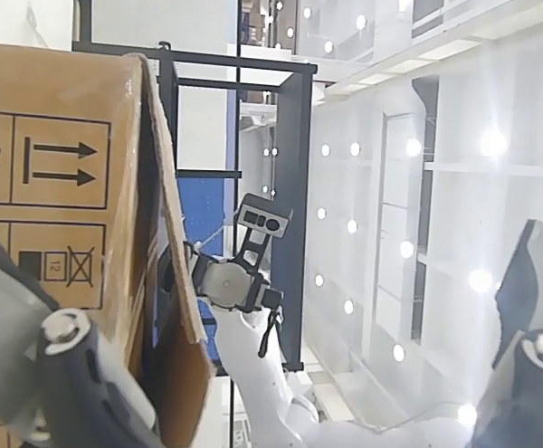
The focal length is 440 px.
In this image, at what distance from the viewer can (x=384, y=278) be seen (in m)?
6.713

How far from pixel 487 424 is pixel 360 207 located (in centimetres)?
731.2

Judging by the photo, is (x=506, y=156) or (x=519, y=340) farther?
(x=506, y=156)

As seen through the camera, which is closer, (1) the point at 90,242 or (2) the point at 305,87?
(1) the point at 90,242

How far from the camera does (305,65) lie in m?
1.025

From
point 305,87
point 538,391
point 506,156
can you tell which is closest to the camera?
point 538,391

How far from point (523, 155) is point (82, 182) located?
5.548m

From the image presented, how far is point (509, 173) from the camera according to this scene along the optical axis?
15.926 feet

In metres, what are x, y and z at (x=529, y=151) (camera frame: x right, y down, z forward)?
(2.974, -0.831, 4.680)

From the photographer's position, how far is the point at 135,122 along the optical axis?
6.32 inches

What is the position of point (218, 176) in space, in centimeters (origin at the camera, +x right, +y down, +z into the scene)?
(-36.7, -32.9, 306.4)

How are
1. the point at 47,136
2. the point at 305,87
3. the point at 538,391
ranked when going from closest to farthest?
the point at 538,391 < the point at 47,136 < the point at 305,87

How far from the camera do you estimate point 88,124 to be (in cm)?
15.6

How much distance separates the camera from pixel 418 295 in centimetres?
611.4

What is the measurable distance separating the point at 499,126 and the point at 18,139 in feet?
18.972

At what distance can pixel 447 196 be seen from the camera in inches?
222.04

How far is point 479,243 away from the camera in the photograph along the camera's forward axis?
16.997ft

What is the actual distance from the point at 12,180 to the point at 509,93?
19.113ft

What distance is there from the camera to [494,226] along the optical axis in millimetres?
5015

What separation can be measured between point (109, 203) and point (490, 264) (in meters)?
5.595

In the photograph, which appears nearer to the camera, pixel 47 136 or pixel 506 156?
pixel 47 136

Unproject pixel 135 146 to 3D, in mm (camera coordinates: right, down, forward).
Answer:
(-49, -28, 161)

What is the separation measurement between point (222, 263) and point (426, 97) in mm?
6197
